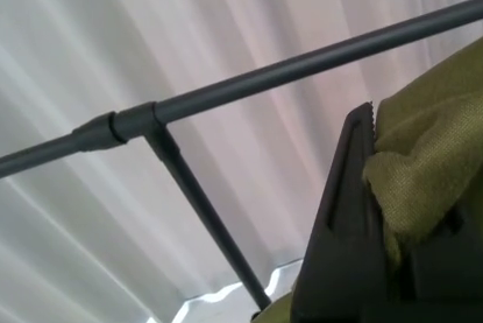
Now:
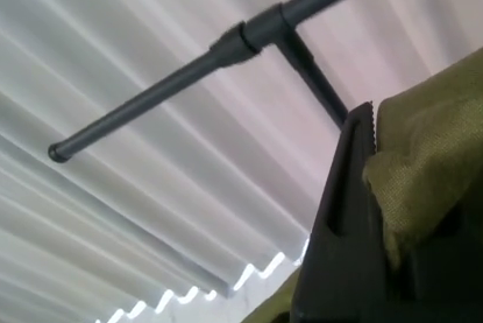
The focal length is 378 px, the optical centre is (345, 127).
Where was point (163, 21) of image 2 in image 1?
[12, 71]
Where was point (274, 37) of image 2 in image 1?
[143, 131]
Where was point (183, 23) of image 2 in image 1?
[38, 77]
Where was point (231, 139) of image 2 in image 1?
[74, 205]
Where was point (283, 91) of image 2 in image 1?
[146, 158]
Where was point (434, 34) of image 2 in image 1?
[304, 120]
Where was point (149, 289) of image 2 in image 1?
out of view
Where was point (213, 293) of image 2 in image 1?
out of view
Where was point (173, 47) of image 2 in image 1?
[20, 99]
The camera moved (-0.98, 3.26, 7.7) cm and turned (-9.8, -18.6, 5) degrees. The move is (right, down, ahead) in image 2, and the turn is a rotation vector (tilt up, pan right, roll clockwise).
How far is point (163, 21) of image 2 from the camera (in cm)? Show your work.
Match in image 1: (12, 71)
Lens distortion: too large to triangulate
Estimated depth ≈ 95.5 cm
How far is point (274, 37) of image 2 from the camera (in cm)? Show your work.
Match in image 1: (143, 131)
Lens distortion: small
Corrected for the turn = (143, 131) rotated by (9.8, 18.6, -5) degrees = (279, 79)
Parallax in y = 79 - 37 = 42 px
Pixels from centre = 79 - 127 = -48 px
Depth = (focal length × move down - pixels from centre × move ahead) / parallax = (378 × 3.26 - (-48) × 7.7) / 42 = (1232.28 - (-369.6)) / 42 = 1601.88 / 42 = 38.1 cm
